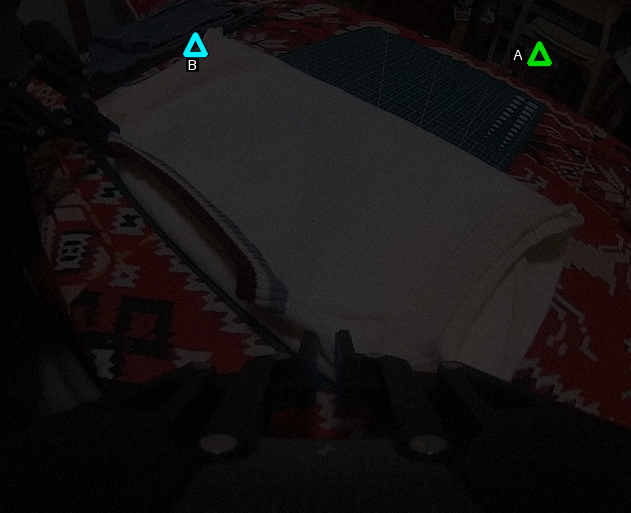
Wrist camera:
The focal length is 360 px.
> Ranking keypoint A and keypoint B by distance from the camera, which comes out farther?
I think keypoint A.
